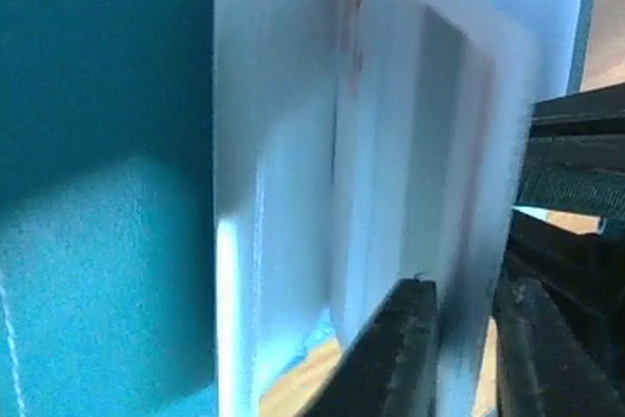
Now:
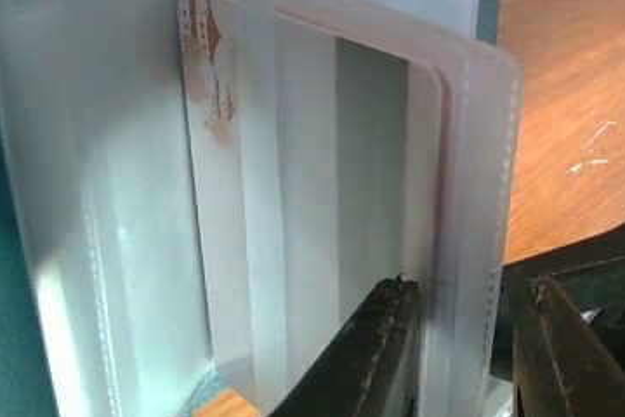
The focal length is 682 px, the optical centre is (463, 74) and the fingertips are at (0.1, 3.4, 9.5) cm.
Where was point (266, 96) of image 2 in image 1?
[377, 53]
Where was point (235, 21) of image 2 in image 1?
out of view
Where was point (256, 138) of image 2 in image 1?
[367, 95]
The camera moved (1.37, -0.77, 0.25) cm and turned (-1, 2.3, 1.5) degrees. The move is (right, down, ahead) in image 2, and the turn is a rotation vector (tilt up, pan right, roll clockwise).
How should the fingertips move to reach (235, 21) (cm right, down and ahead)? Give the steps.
Same point in image 1: out of view, so can't triangulate
Estimated depth ≈ 10.0 cm
Right of the camera = (x - centre x) * depth / focal length = (235 - 463) * 10.0 / 682 = -3.3 cm
Down from the camera = (y - centre y) * depth / focal length = (21 - 74) * 10.0 / 682 = -0.8 cm
Offset = (right, down, depth) - fingertips = (-3.3, -0.8, 10.0) - (0.1, 3.4, 9.5) = (-3.4, -4.2, 0.5) cm
Is that point where the fingertips would close? no
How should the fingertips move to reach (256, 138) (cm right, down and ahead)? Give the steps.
Same point in image 1: (367, 95)
Lens distortion: small
Corrected for the turn = (367, 95) rotated by (1, -2.3, -1.5) degrees = (339, 86)
Parallax in x = 339 - 256 = 83 px
Pixels from centre = 339 - 463 = -124 px
Depth = (focal length * move right - pixels from centre * move ahead) / parallax = (682 * 1.37 - (-124) * 0.25) / 83 = (934.34 - (-31)) / 83 = 965.34 / 83 = 11.6 cm
Right of the camera = (x - centre x) * depth / focal length = (256 - 463) * 11.6 / 682 = -3.5 cm
Down from the camera = (y - centre y) * depth / focal length = (138 - 74) * 11.6 / 682 = 1.1 cm
Offset = (right, down, depth) - fingertips = (-3.5, 1.1, 11.6) - (0.1, 3.4, 9.5) = (-3.6, -2.3, 2.1) cm
Is that point where the fingertips would close? no
